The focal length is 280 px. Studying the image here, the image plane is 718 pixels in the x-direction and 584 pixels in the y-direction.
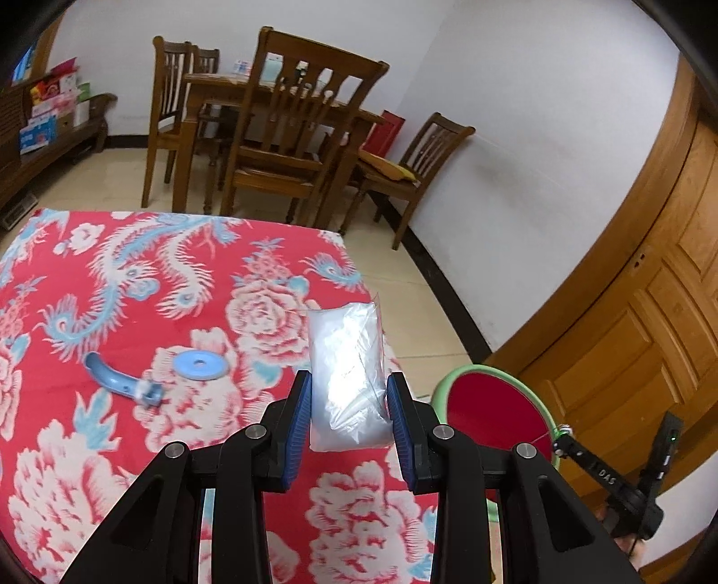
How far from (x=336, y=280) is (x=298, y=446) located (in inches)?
12.35

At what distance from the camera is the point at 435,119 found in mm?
1439

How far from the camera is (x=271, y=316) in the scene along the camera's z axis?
0.954 ft

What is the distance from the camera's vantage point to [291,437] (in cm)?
7.5

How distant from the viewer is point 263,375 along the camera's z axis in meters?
0.239

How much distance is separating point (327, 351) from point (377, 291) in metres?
1.269

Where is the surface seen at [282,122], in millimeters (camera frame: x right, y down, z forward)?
(-245, -635, 778)

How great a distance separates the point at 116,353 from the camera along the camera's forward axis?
0.590 feet

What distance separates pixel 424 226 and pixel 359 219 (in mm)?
462

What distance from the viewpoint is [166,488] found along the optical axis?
1.79 inches

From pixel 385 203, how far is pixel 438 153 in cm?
70.9

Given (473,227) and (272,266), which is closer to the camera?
(272,266)

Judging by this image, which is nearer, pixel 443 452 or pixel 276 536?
pixel 443 452

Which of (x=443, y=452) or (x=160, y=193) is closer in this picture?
(x=443, y=452)

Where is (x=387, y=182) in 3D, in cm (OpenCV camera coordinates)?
(18.4, -67.2, 137.8)

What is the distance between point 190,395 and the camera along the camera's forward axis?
0.637 ft

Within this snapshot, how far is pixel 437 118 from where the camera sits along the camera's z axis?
1427 mm
